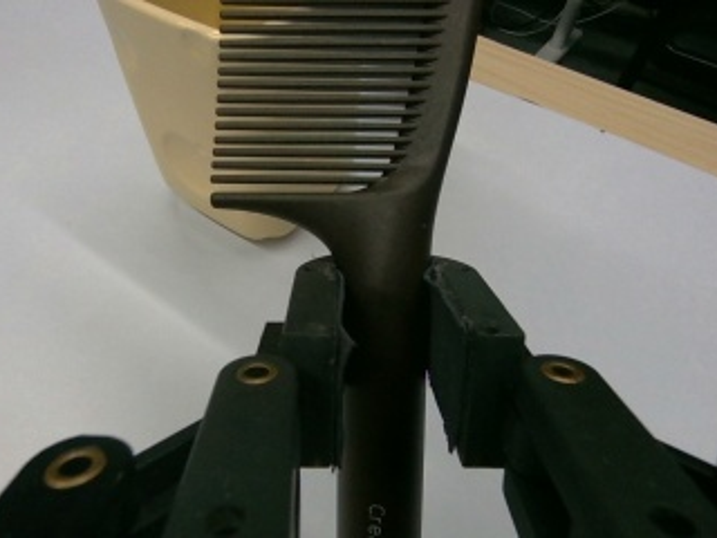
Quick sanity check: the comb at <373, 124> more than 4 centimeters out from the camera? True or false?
true
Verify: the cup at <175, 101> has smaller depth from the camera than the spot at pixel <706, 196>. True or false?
true
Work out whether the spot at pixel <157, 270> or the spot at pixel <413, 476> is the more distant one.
Looks like the spot at pixel <157, 270>.
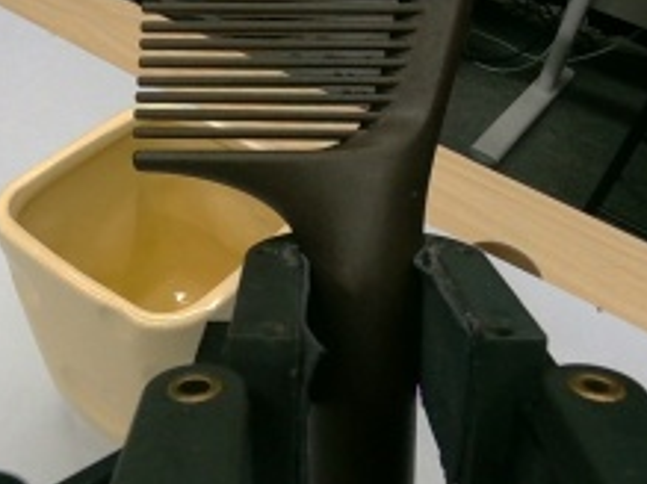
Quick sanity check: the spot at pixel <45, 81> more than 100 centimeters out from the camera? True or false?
false
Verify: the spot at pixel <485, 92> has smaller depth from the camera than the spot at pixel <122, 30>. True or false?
false
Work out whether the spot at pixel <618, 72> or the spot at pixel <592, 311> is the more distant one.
Looks like the spot at pixel <618, 72>.
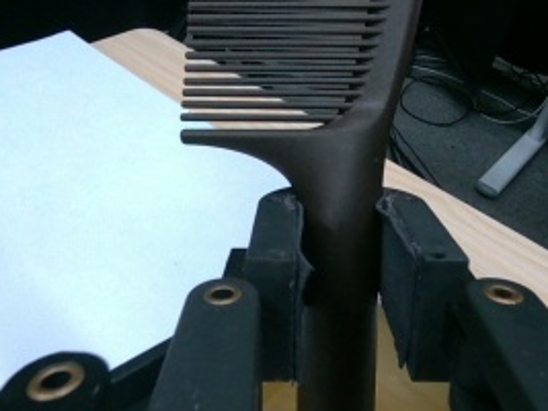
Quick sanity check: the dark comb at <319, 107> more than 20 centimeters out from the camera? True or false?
false
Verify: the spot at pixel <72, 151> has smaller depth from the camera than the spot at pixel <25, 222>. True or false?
false
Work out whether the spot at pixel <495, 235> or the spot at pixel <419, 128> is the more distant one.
Looks like the spot at pixel <419, 128>.
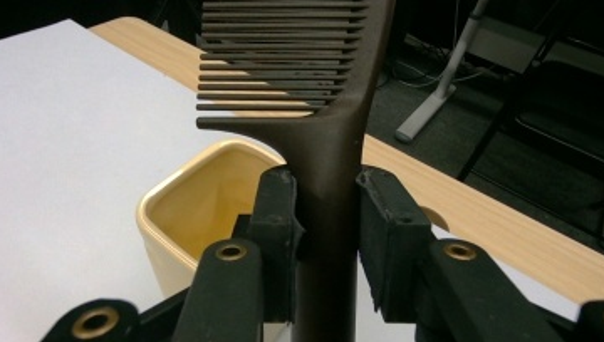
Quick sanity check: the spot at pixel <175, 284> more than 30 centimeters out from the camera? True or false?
false
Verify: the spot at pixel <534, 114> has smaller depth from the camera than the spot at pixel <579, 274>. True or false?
false
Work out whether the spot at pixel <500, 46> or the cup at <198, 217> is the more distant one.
Looks like the spot at pixel <500, 46>.
